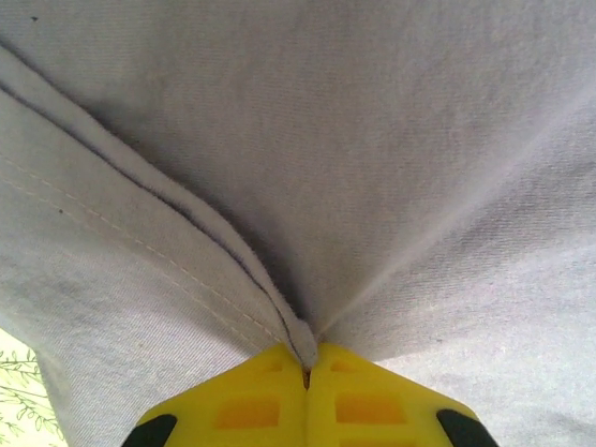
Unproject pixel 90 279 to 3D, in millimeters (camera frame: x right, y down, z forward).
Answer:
(-54, 15, 109)

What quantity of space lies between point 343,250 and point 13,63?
8.2 cm

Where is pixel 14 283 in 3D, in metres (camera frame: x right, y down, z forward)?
(-0.077, 0.016, 0.113)

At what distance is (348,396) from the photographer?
2.79 inches

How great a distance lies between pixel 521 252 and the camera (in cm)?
9.5

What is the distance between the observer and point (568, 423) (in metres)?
0.13

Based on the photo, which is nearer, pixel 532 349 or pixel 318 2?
pixel 318 2

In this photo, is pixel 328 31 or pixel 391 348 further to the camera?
pixel 391 348

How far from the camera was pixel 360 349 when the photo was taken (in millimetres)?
108

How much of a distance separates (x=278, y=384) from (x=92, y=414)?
0.09m

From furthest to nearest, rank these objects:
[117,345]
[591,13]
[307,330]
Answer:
[117,345] > [307,330] > [591,13]

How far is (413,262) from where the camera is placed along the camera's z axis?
97mm

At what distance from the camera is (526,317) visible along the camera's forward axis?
106mm

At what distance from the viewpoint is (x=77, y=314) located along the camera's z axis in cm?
11.5

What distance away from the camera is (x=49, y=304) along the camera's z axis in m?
0.12

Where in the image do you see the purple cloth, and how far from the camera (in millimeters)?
[306,330], 95 millimeters
